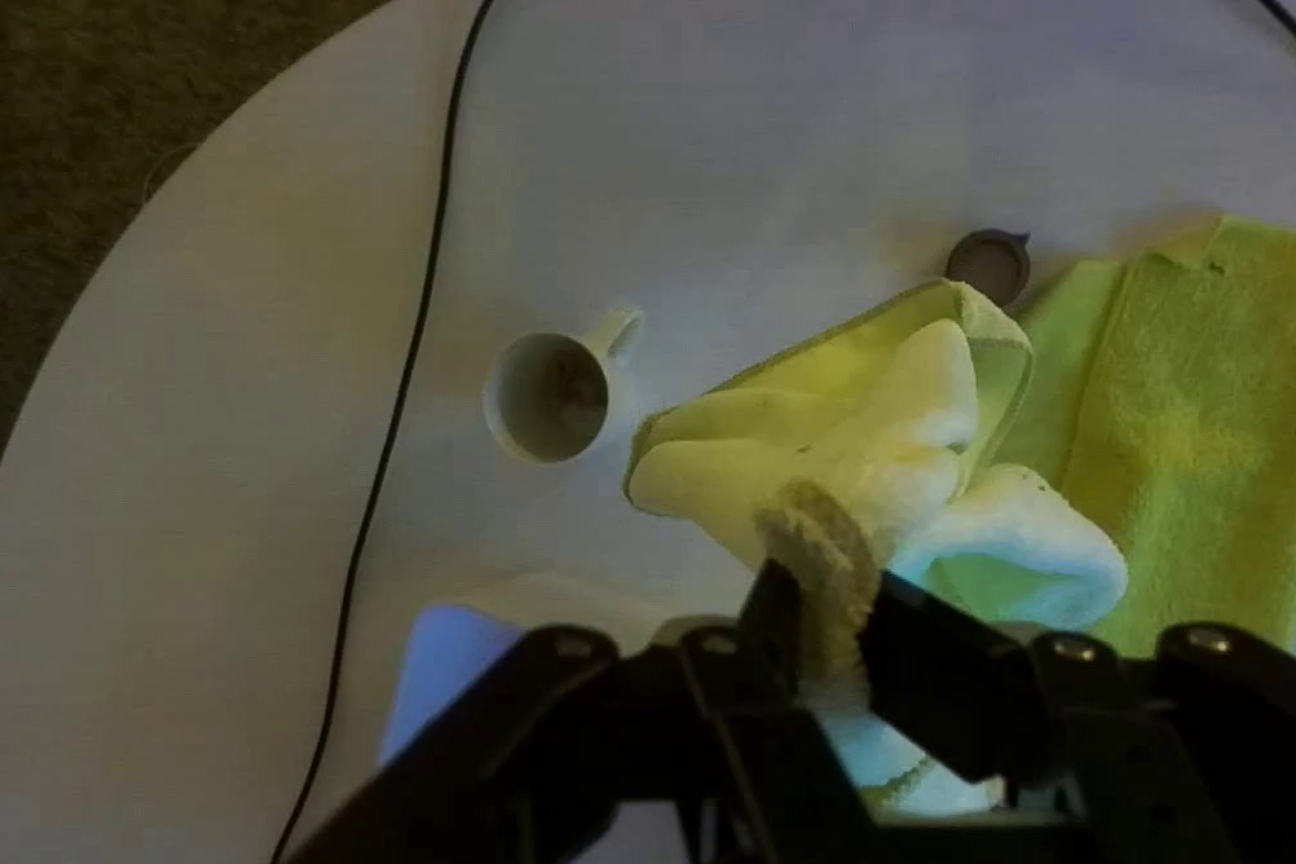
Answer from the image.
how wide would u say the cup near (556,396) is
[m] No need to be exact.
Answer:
0.09 m
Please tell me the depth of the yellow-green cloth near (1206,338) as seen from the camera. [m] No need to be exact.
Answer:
0.56 m
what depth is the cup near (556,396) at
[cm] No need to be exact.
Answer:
61 cm
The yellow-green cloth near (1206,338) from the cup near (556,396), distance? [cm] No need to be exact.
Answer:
39 cm
